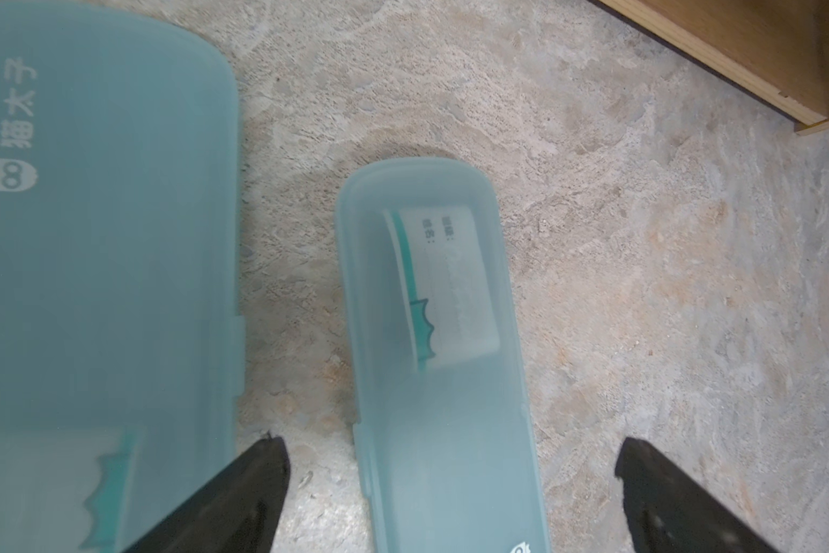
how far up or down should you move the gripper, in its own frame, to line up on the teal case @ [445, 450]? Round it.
It's 0.05 meters down.

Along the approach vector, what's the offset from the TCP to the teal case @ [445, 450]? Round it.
0.03 meters from the fingertips.

